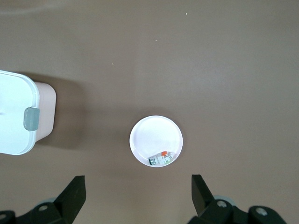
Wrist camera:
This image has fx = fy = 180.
**Determine whether the white lidded box at (x=11, y=116) or the pale pink plate at (x=153, y=133) is closer to the camera.**
The white lidded box.

**Not the length, the width: how wide is the pale pink plate at (x=153, y=133), in metres?**
Approximately 0.187 meters.

**From the pale pink plate at (x=153, y=133), how far is the white lidded box at (x=11, y=116), in metres?**
Approximately 0.431 meters.

